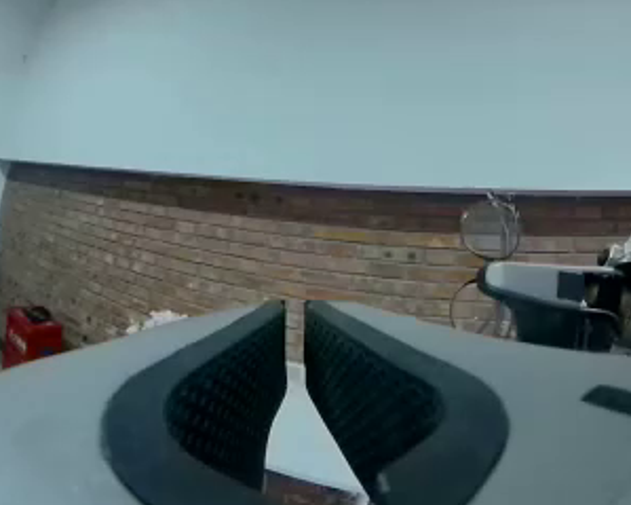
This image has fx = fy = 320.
How far away does the point at column 475, row 161 sit from the point where this was shot?
Answer:
96.3 centimetres
How far from the camera would you say the point at column 541, row 136 is?
Answer:
90.5 centimetres
Distance from camera: which is greater, the point at column 463, row 345 or the point at column 1, row 157?
Answer:
the point at column 1, row 157
does the point at column 218, row 22 exceed 200 centimetres in distance from the camera
Answer:
no
Give the depth of the point at column 159, row 157 relative to the camera.
Answer:
127.4 centimetres
How far does the camera sit from the point at column 359, row 206?
Answer:
119.5 centimetres
